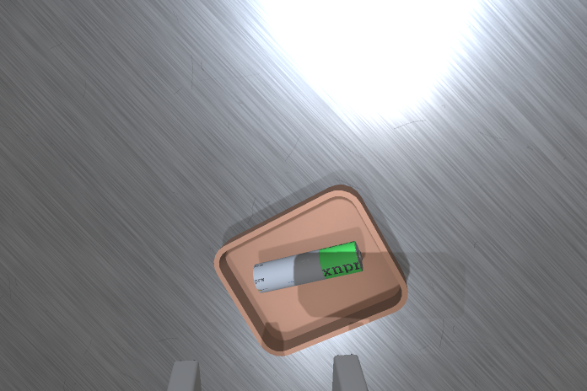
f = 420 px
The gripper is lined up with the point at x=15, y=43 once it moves 16.2 centimeters to the left and 9.1 centimeters up.
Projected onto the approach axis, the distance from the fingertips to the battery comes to 11.6 centimeters.
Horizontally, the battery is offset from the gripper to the right.
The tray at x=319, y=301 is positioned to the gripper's right.
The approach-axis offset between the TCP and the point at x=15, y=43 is 20.2 centimeters.
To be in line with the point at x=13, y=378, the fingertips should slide 20.6 centimeters to the left.
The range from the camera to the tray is 27.2 centimeters.
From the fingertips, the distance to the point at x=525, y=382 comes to 21.1 centimeters.
